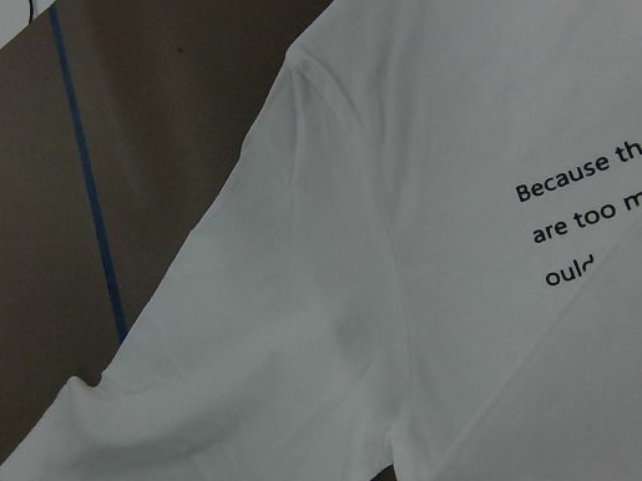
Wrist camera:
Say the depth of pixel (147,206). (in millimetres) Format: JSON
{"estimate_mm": 438}
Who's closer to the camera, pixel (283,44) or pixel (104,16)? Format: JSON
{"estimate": "pixel (283,44)"}
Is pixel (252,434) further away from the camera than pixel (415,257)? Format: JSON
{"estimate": true}
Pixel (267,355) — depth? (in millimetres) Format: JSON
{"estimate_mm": 372}
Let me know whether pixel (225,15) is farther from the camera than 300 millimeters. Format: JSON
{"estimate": true}
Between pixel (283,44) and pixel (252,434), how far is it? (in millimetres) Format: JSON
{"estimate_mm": 256}
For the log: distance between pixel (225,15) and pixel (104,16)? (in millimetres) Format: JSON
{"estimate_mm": 128}
